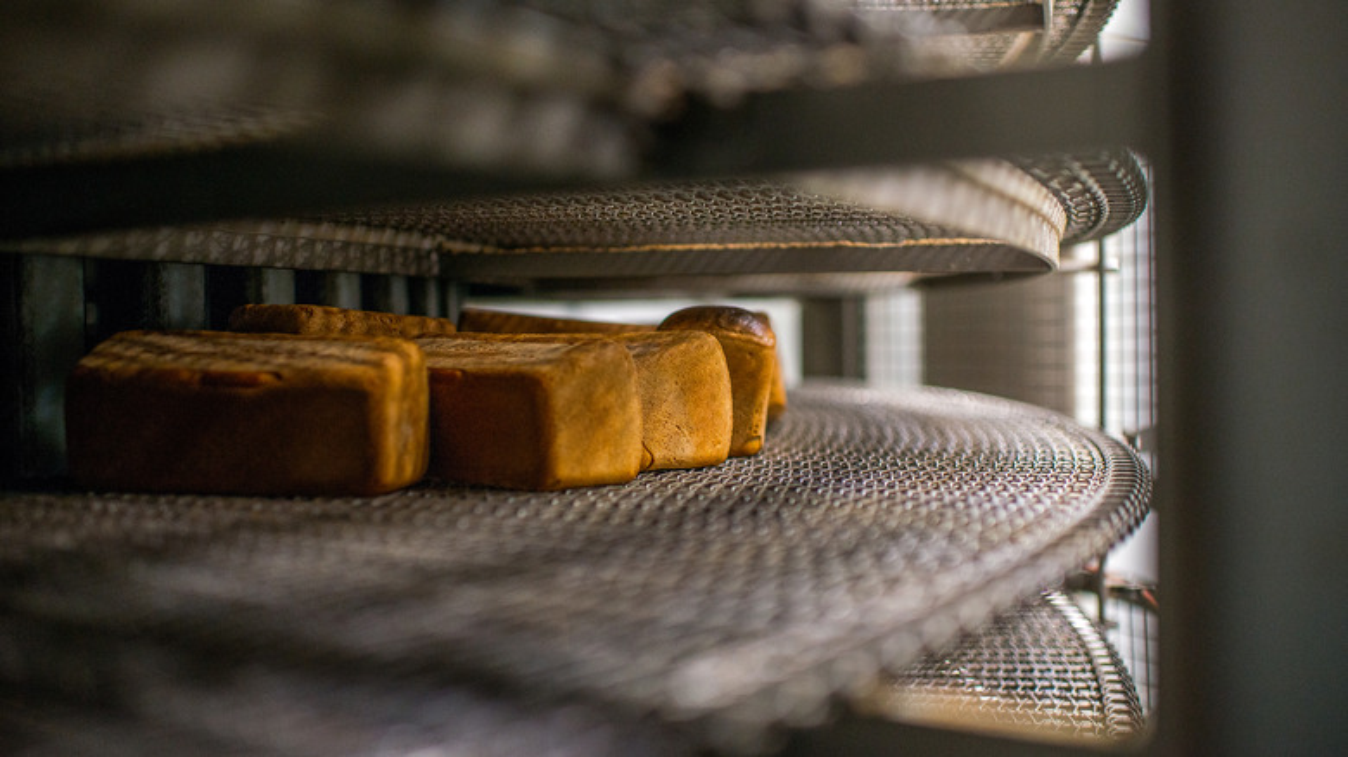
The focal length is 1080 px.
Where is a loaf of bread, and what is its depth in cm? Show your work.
Position in the image: (246, 415)
Opposite edges: (66, 412), (426, 415)
Apparent size = √((426 - 66)² + (415 - 412)²) = 360 px
Actual size ≈ 21.0 cm
Distance = focal length · actual size / apparent size = 1080 · 21.0 / 360 = 63.0 cm
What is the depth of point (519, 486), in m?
0.653
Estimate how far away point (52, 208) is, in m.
0.529
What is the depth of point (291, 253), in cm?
88.0
